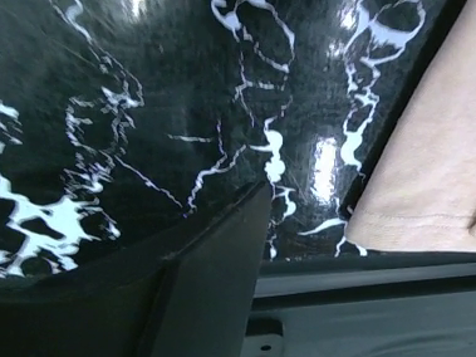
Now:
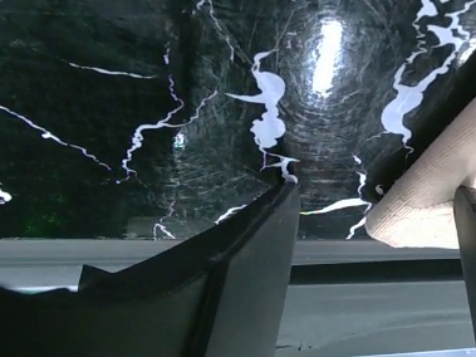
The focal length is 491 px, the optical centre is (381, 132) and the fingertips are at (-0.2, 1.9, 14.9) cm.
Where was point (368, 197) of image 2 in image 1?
[344, 217]
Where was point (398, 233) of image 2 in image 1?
[365, 235]
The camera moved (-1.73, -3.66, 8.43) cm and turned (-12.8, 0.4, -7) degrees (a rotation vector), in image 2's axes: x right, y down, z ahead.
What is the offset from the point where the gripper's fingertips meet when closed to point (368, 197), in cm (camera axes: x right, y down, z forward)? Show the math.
Match in image 1: (344, 217)
Lens distortion: small
Without the rotation = (344, 217) rotated by (12.8, -0.4, 7) degrees = (338, 101)
Disparity in y = 101 − 197 = -96 px
Pixels from centre = 101 − 132 = -31 px
Depth = (focal length × move down − pixels from centre × move ahead) / disparity = (491 × (-3.66) − (-31) × 8.43) / (-96) = (-1797.06 − (-261.33)) / (-96) = -1535.73 / (-96) = 16.0 cm
Right of the camera = (x − centre x) × depth / focal length = (368 − 381) × 16.0 / 491 = -0.4 cm
Down from the camera = (y − centre y) × depth / focal length = (197 − 132) × 16.0 / 491 = 2.1 cm
Offset = (right, down, depth) − fingertips = (-0.4, 2.1, 16.0) − (-0.2, 1.9, 14.9) = (-0.2, 0.2, 1.1) cm
Between the fingers? maybe
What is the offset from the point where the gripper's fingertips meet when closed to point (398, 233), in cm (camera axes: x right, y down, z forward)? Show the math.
Match in image 1: (365, 235)
Lens distortion: small
Without the rotation = (365, 235) rotated by (12.8, -0.4, 7) degrees = (356, 121)
Disparity in y = 121 − 233 = -112 px
Pixels from centre = 121 − 132 = -11 px
Depth = (focal length × move down − pixels from centre × move ahead) / disparity = (491 × (-3.66) − (-11) × 8.43) / (-112) = (-1797.06 − (-92.73)) / (-112) = -1704.33 / (-112) = 15.2 cm
Right of the camera = (x − centre x) × depth / focal length = (398 − 381) × 15.2 / 491 = 0.5 cm
Down from the camera = (y − centre y) × depth / focal length = (233 − 132) × 15.2 / 491 = 3.1 cm
Offset = (right, down, depth) − fingertips = (0.5, 3.1, 15.2) − (-0.2, 1.9, 14.9) = (0.7, 1.2, 0.3) cm
Between the fingers? maybe
